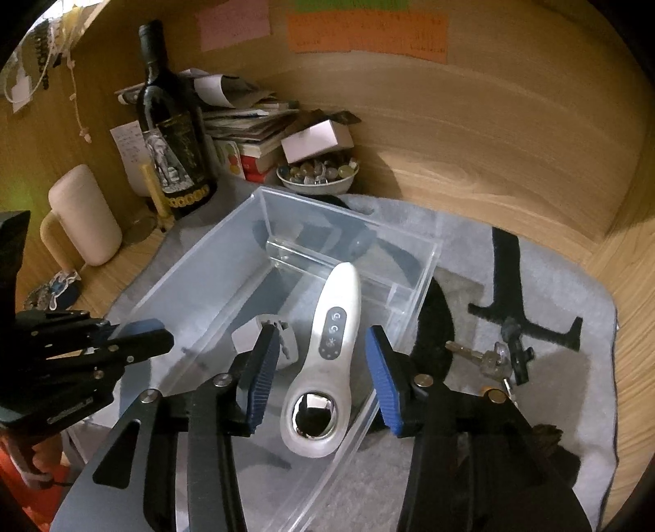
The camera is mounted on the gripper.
Operator: depth check: the surface at (250, 186) vs the surface at (308, 240), which is farther
Robot: the surface at (250, 186)
Operator: Please report the distance between the lens and the surface at (273, 431).
Robot: 15.3 centimeters
Operator: What distance is the surface at (175, 202) from the camera at?
Robot: 27.3 centimeters
Operator: What depth does the camera see the surface at (181, 208) at?
Robot: 27.9 centimeters
Operator: Is the surface at (373, 318) at less than 10 centimeters from the camera? Write 1 for yes and 0 for no.
Robot: 0
Operator: Can you tell if the surface at (249, 400) is more than 3 centimeters away from the camera? Write 1 for yes and 0 for no.
Robot: 1
